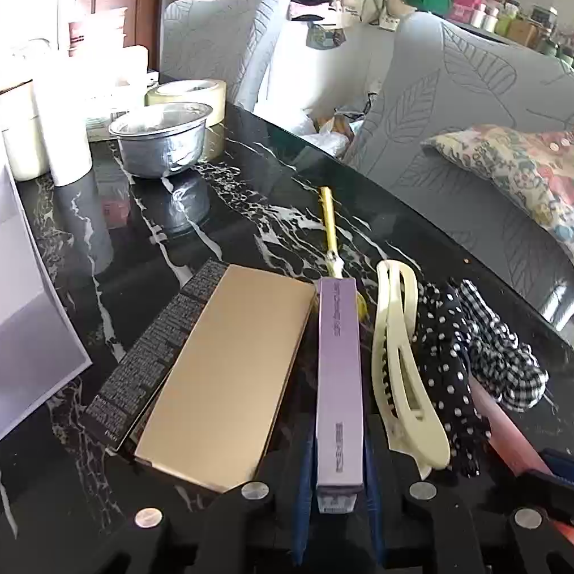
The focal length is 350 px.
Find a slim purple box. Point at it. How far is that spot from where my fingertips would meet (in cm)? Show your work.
Where the fingertips would meet: at (333, 424), depth ≈ 13.1 cm
Slim purple box: at (337, 387), depth ≈ 11.8 cm
Forward = object depth − fingertip depth = 11.8 − 13.1 = -1.3 cm
Right of the fingertips ≈ 0.1 cm
Down from the fingertips ≈ -1.7 cm
Straight-line distance = √(forward² + right² + down²) = √((-1.3)² + 0.1² + (-1.7)²) = 2.1 cm
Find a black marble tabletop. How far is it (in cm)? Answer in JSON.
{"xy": [235, 223], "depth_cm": 24.0}
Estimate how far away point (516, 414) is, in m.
0.182
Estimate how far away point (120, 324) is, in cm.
17.2
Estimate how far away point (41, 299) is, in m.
0.108
